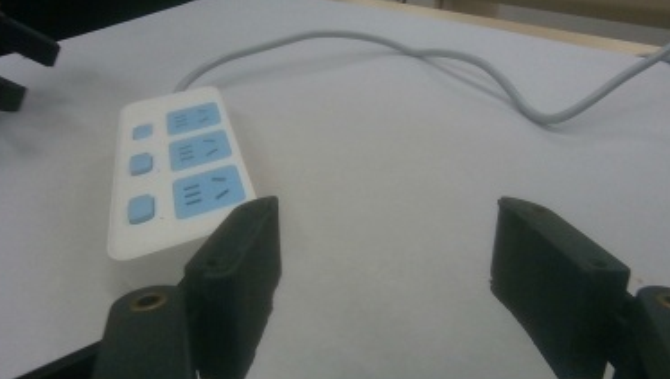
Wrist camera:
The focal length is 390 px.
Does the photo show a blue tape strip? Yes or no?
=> no
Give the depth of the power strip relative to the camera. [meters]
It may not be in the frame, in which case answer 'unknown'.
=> 0.219 m
